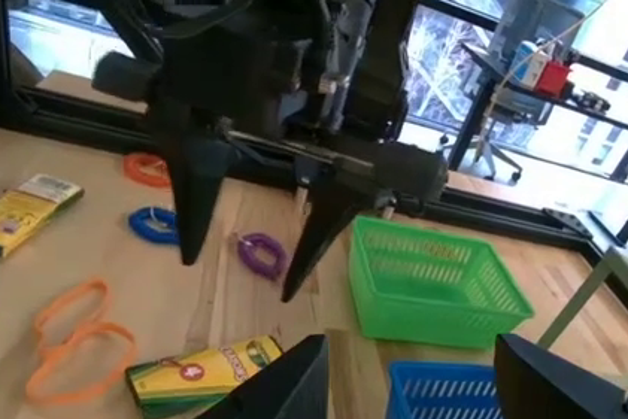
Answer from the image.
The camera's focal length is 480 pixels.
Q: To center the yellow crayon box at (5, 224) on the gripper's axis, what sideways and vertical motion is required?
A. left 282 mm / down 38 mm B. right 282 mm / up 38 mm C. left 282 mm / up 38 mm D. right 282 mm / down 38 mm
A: A. left 282 mm / down 38 mm
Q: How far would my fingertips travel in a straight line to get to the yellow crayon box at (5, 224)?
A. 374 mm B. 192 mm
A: A. 374 mm
